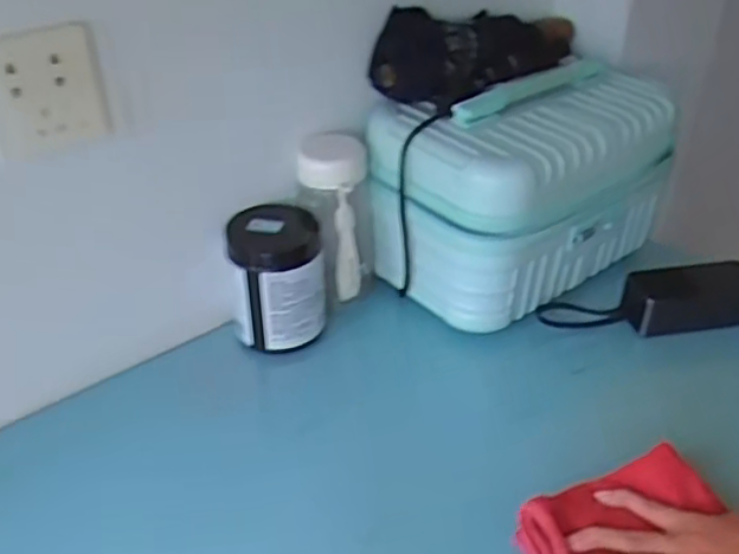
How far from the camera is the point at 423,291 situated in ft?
2.418

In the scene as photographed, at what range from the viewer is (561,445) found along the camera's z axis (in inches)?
28.59

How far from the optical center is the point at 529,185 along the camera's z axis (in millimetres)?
631

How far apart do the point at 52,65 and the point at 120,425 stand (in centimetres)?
31.6

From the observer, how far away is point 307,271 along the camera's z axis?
0.670 metres

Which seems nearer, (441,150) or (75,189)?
(75,189)

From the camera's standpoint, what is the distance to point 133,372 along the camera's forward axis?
27.43 inches

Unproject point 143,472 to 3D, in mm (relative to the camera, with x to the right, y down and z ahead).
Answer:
(-205, 178, 678)

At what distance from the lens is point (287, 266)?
66.0 cm

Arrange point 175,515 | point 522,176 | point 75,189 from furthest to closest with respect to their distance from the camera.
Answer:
1. point 175,515
2. point 522,176
3. point 75,189

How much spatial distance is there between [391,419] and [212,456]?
0.576ft

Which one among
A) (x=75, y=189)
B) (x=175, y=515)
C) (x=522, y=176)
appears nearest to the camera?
(x=75, y=189)

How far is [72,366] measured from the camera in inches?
26.17

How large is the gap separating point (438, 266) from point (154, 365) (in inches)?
11.22

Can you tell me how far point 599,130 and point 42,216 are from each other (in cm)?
47.6

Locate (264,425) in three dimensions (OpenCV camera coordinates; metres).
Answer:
(-0.100, 0.142, 0.712)

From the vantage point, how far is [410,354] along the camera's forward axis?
29.15 inches

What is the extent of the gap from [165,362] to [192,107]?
0.241 meters

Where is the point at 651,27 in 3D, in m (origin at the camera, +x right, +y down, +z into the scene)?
(0.311, -0.275, 0.821)

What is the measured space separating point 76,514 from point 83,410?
8.9 centimetres

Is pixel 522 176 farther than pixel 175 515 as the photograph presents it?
No

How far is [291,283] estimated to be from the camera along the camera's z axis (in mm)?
671

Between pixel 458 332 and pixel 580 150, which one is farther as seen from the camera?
pixel 458 332
